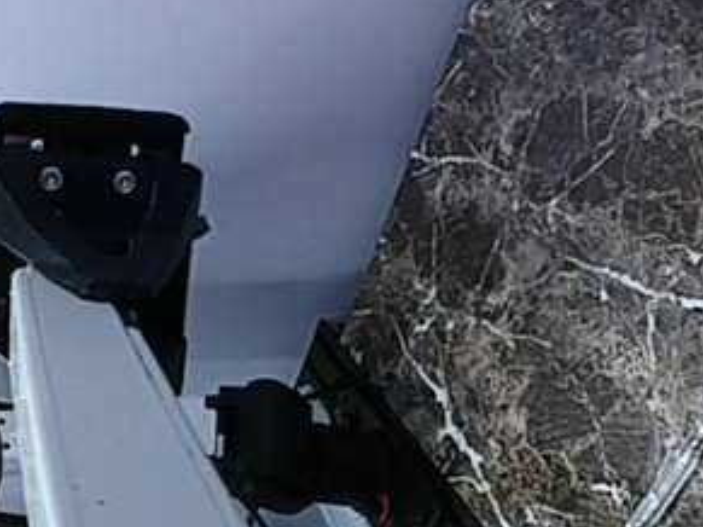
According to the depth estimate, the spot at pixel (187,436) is 11.8 cm from the camera.
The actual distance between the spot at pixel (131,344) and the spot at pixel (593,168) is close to 41.8 cm.
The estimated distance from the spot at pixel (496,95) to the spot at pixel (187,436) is 56.3 cm.
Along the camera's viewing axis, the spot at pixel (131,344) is 15.4 cm out.
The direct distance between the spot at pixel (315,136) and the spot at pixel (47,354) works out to 62.8 cm.
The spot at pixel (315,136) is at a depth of 75.6 cm.
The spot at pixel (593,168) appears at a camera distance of 51.6 cm.
